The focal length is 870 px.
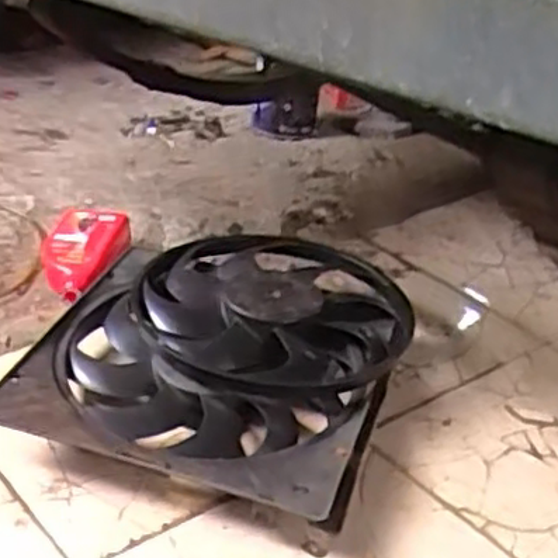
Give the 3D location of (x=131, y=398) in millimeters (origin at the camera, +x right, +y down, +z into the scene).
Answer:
(-180, 145, 1037)

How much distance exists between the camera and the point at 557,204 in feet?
2.563

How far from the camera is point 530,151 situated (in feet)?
2.305

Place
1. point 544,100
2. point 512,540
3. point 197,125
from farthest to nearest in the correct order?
1. point 197,125
2. point 512,540
3. point 544,100

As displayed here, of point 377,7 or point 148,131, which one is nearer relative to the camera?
point 377,7

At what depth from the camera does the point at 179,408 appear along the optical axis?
3.399 ft

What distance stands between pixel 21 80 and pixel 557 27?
154.1cm

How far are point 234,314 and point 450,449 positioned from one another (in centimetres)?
31.8

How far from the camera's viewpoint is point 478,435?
3.629ft

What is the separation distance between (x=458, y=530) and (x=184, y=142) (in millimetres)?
1113

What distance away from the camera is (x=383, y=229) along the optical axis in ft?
4.994

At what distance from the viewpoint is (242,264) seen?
1204 mm

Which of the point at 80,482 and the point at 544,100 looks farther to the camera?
the point at 80,482

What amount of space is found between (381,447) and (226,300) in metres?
0.271

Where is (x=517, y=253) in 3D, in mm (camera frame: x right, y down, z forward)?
(385, -37, 1452)

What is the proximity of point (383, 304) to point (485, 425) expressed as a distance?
209 mm

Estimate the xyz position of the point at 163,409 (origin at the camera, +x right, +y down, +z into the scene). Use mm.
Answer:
(-140, 159, 1035)

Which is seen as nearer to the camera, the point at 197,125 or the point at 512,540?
the point at 512,540

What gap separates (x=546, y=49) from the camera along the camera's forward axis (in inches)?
23.85

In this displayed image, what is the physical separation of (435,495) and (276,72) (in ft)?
2.099

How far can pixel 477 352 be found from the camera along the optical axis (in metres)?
1.238

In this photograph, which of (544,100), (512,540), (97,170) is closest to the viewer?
(544,100)

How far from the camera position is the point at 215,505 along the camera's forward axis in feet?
3.127
